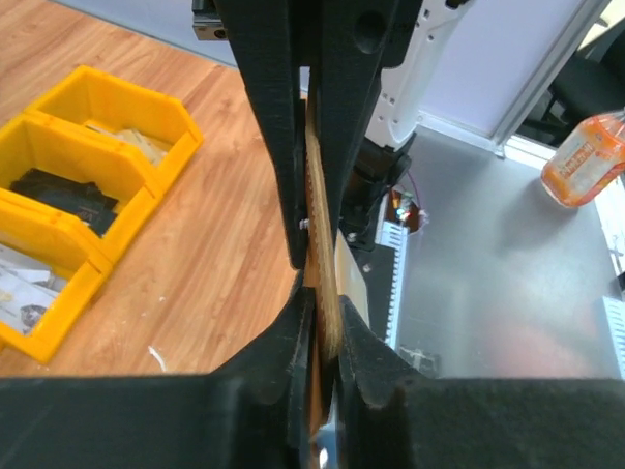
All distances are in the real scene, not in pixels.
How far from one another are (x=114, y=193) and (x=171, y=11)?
475 millimetres

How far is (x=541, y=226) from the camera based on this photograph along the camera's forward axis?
2.520 ft

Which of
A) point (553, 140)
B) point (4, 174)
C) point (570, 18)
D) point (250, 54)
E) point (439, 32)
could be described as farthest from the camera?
point (553, 140)

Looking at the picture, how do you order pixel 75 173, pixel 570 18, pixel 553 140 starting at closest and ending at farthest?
pixel 75 173 → pixel 570 18 → pixel 553 140

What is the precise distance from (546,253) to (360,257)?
34.2 centimetres

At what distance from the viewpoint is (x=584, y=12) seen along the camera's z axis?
0.689 metres

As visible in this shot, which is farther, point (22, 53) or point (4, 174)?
point (22, 53)

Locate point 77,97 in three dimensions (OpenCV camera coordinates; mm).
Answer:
(-317, -184, 611)

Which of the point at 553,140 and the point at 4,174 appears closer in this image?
the point at 4,174

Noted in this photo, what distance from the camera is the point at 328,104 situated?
0.120 metres

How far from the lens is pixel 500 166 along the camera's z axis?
0.849 m

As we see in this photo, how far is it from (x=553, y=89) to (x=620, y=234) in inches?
62.99

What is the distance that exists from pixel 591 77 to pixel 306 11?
2.633 meters

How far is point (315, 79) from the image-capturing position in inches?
4.76

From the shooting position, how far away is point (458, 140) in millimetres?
869

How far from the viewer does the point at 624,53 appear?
220.7 centimetres

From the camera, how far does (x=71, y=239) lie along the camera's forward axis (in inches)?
17.96

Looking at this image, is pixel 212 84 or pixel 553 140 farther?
pixel 553 140

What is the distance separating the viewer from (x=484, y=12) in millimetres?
741

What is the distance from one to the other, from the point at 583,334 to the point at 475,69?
491 millimetres

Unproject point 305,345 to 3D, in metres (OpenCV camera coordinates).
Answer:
(-0.001, 0.026, 0.104)

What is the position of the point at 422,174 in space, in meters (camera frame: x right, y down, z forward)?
(0.192, -0.104, 0.774)

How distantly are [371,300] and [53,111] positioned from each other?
1.548 ft
